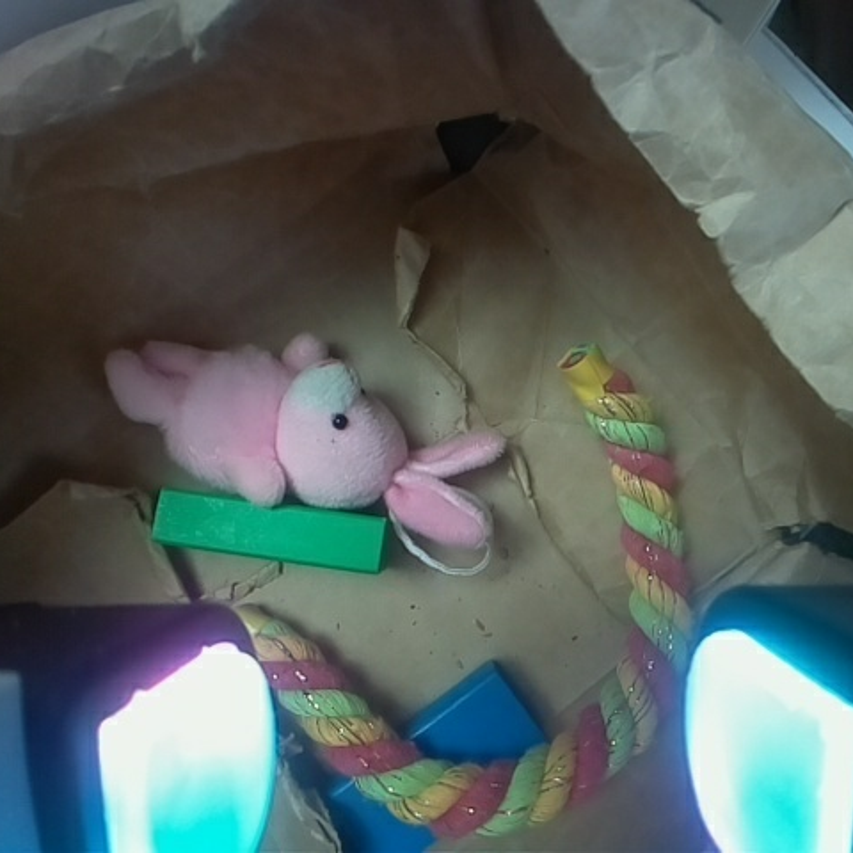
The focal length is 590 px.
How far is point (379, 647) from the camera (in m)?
0.194
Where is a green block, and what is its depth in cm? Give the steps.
Location: (212, 523)
Edge pixels: (266, 558), (273, 508)
Apparent span = √((273 − 266)² + (558 − 508)²) = 50 px
Physical span ≈ 1.5 cm
Distance from the camera = focal length × physical span / apparent span = 590 × 1.5 / 50 = 17.7 cm
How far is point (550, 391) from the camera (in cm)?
21.0
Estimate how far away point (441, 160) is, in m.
0.213
